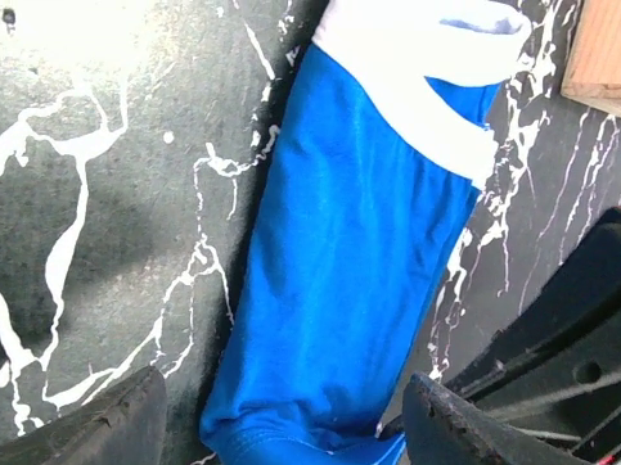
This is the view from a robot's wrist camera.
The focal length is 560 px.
Prompt: Estimate how much forward motion is left before the fingertips draw level with the fabric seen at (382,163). Use centimeters.
Response: 8.7

Prompt: Which way is the fabric, left or right of the gripper jaws?
Response: right

